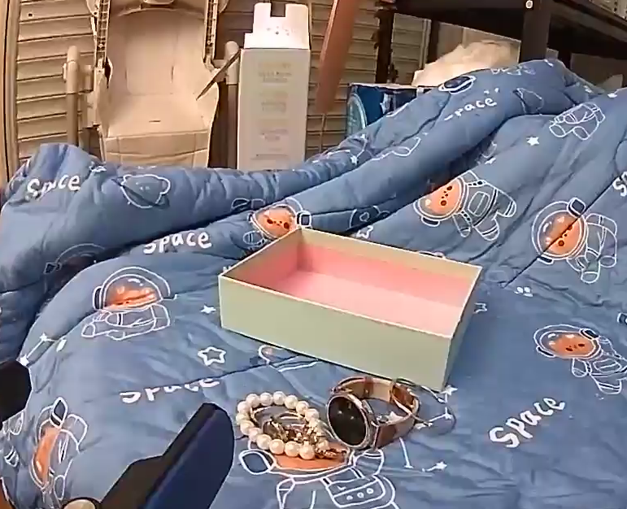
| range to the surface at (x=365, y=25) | 175.4 centimeters |
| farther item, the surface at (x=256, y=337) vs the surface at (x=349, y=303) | the surface at (x=349, y=303) |
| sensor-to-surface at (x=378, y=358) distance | 37.3 centimeters |
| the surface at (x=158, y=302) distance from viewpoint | 44.4 centimeters |
